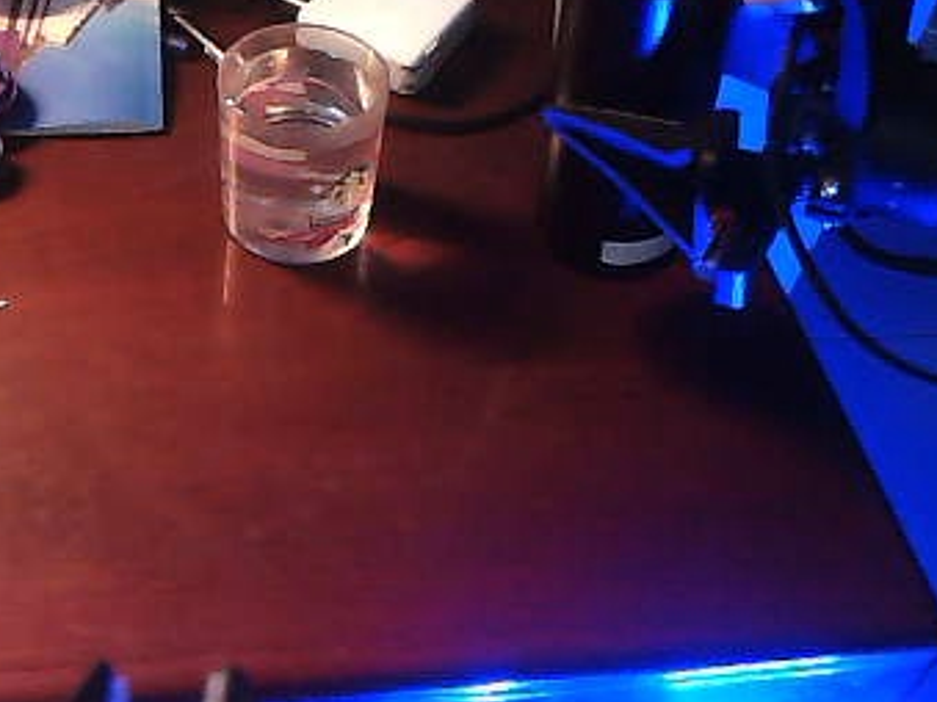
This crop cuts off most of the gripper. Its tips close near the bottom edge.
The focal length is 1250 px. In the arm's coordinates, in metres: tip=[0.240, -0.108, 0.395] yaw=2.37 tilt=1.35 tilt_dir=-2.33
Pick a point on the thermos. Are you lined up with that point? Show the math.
Thermos: pixel (631, 76)
Where the gripper would land if it went straight down: below the picture
Offset right in the picture: about 0.129 m
Offset up in the picture: about 0.332 m
Picture right, in the arm's axes = (cos(yaw), sin(yaw)) = (cos(2.37), sin(2.37)) = (-0.717, 0.697)
Picture up, in the arm's axes = (-sin(yaw), cos(yaw)) = (-0.697, -0.717)
Move = offset right * picture right + offset up * picture up = 0.129 * (-0.717, 0.697) + 0.332 * (-0.697, -0.717) = (-0.324, -0.148) m
Goal = tip + move = (0.240, -0.108) + (-0.324, -0.148) = (-0.084, -0.256) m
Length of the move = sqrt((-0.324)^2 + (-0.148)^2) = 0.356 m
Lined up (within 0.02 m)? 0.356 >= 0.02, so no
